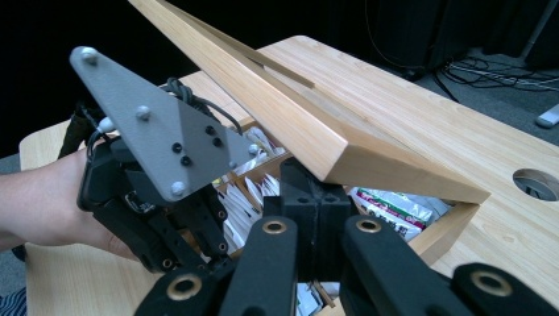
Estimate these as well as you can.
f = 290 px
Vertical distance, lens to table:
11 in
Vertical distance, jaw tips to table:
8 in
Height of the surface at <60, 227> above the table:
5 in
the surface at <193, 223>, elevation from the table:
5 in
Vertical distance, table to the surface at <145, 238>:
5 in
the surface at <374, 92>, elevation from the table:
0 in
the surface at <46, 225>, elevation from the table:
5 in
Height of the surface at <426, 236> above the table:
3 in
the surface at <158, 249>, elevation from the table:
5 in
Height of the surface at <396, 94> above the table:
0 in
